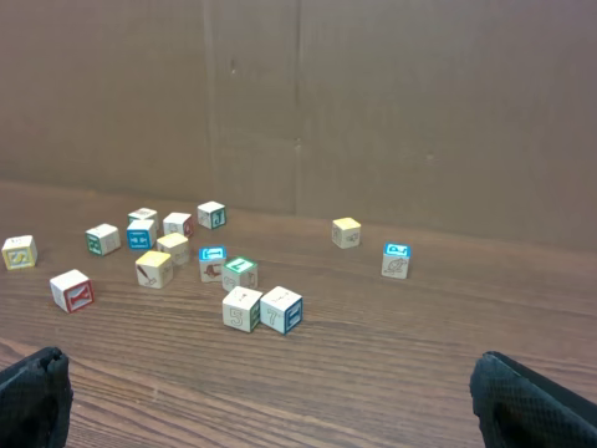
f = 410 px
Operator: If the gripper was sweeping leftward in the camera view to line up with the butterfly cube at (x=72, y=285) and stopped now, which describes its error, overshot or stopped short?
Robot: stopped short
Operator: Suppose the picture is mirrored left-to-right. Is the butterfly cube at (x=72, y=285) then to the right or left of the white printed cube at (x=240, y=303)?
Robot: right
